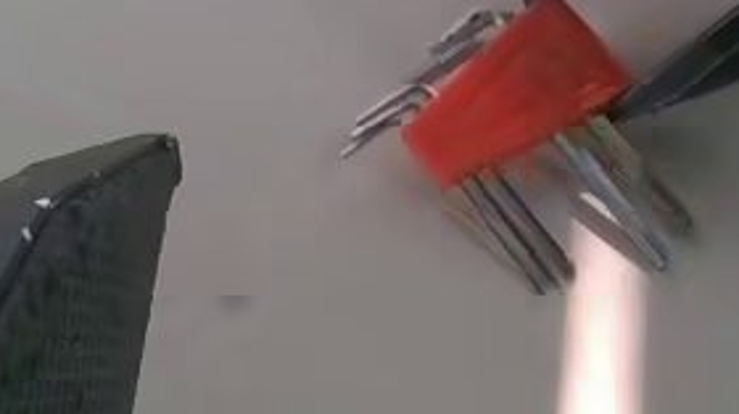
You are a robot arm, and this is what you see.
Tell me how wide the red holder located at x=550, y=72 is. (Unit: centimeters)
2.5cm.
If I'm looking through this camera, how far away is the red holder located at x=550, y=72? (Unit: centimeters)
23.3cm.
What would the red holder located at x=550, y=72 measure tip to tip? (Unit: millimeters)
49mm.
